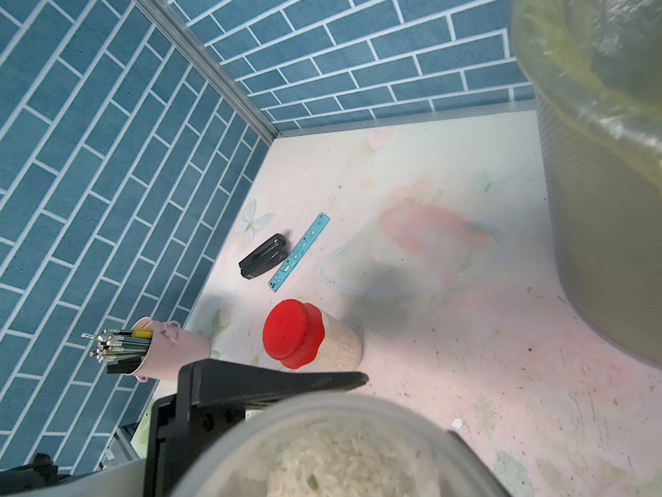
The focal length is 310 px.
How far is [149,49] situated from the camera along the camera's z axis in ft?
2.00

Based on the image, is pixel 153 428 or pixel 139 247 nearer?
pixel 153 428

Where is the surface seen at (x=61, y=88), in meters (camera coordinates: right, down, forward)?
(-0.443, -0.242, 0.521)

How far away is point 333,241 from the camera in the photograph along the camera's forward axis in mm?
541

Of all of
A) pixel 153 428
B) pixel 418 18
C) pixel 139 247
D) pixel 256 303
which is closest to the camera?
pixel 153 428

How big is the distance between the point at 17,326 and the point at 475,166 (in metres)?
0.77

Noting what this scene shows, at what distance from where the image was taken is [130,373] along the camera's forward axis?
0.50 metres

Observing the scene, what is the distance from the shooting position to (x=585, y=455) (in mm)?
270

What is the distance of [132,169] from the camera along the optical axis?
60.8cm

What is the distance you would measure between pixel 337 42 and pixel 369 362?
0.47m

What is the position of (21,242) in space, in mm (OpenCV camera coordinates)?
(-506, -8, 502)

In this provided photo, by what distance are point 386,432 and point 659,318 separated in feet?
0.79

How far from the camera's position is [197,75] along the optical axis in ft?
2.23

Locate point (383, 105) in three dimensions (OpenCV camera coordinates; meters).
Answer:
(0.099, -0.248, 0.604)

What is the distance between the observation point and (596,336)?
0.993ft

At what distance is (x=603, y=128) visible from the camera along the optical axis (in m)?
0.11

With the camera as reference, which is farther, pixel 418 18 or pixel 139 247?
pixel 139 247

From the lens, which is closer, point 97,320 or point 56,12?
point 56,12

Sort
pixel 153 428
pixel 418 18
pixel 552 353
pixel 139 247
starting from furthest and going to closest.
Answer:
1. pixel 139 247
2. pixel 418 18
3. pixel 552 353
4. pixel 153 428

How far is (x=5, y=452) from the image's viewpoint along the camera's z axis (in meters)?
0.51

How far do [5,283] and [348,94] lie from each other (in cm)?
66.0

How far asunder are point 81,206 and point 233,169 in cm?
31.7

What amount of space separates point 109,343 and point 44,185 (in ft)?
0.93
